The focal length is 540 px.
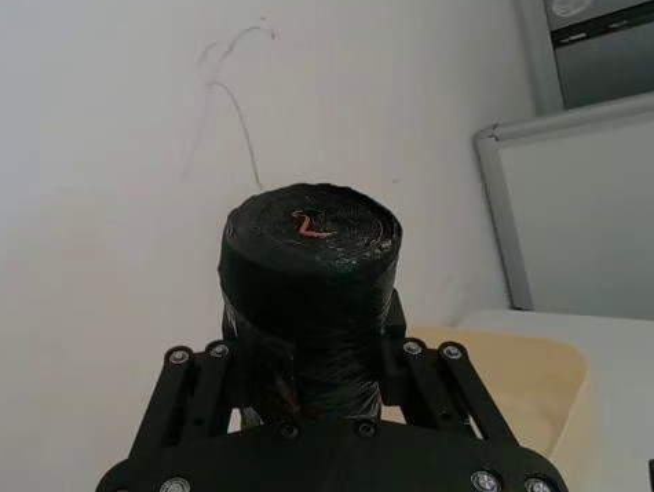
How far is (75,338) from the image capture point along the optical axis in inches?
15.86

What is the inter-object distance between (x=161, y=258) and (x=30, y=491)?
0.201 meters

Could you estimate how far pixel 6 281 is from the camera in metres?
0.366

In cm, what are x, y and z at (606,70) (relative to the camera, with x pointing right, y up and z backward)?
(76.2, 47.8, -150.8)

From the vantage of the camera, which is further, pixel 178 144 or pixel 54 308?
pixel 178 144

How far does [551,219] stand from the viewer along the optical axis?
111.2 cm

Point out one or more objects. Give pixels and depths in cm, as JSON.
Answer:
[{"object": "framed whiteboard", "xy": [635, 222], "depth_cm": 103.8}]

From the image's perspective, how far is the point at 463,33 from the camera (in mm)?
1081

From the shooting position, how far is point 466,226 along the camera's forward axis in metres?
1.062

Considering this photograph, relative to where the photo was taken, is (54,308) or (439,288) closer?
(54,308)

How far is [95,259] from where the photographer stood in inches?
16.50

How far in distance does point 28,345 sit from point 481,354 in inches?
18.88

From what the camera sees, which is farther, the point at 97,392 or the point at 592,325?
the point at 592,325

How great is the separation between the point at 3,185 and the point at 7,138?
0.033 metres

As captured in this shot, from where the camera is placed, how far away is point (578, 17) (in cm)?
148.8

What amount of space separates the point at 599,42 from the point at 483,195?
694 mm

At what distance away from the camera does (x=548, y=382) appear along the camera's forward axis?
0.654 metres

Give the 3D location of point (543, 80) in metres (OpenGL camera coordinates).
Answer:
(0.604, 0.463, -1.542)
